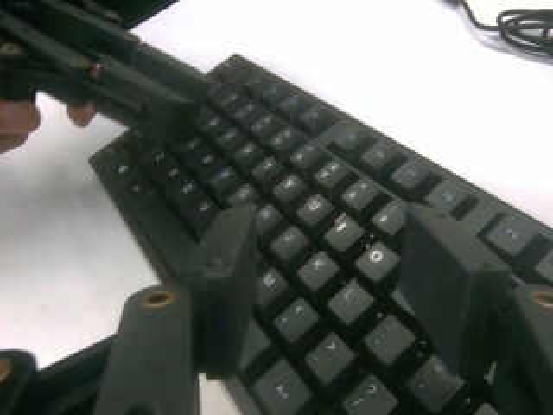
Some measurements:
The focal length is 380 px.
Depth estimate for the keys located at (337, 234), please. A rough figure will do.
About 157 mm.
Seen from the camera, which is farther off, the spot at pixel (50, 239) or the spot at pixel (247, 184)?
The spot at pixel (50, 239).
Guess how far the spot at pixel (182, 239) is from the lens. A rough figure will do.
About 185 mm.
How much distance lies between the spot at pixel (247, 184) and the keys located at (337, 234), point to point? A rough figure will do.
About 56 mm.
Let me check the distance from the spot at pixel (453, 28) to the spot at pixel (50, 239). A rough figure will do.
About 301 mm.
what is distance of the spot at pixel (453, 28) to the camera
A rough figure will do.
About 254 mm.
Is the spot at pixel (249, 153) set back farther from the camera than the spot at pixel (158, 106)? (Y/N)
Y.
